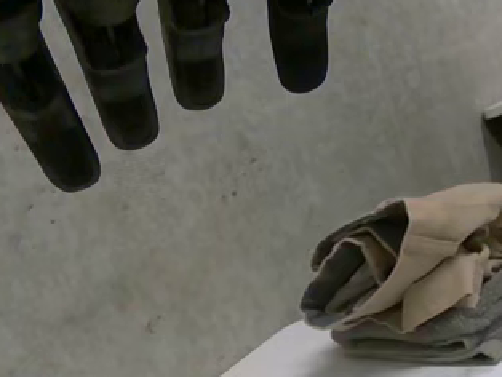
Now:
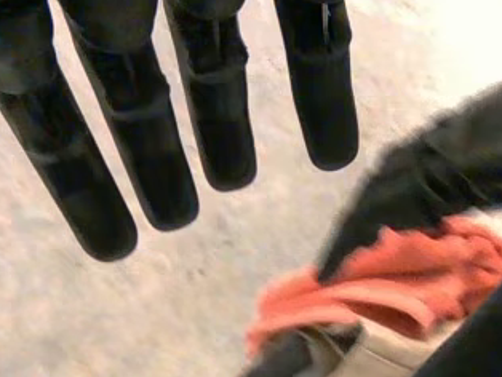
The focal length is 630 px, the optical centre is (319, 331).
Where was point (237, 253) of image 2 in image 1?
[262, 168]
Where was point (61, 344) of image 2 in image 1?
[125, 283]
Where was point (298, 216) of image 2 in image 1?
[311, 120]
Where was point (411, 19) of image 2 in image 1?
out of view
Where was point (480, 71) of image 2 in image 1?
out of view
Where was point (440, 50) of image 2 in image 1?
out of view
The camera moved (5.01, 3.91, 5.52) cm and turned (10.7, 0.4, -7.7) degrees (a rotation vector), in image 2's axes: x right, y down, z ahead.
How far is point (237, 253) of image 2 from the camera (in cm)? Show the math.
Match in image 1: (262, 168)
Lens distortion: small
With the camera's turn undone = (262, 168) rotated by (-10.7, -0.4, 7.7) degrees = (273, 282)
Disparity in x = 273 - 237 = 36 px
Pixels from centre = 273 - 319 = -46 px
Depth = (focal length × move right - pixels from centre × move ahead) / disparity = (630 × 5.01 - (-46) × 5.52) / 36 = (3156.3 - (-253.92)) / 36 = 3410.22 / 36 = 94.7 cm
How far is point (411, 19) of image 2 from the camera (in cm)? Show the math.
Match in image 1: out of view, so can't triangulate
Depth ≈ 150.7 cm
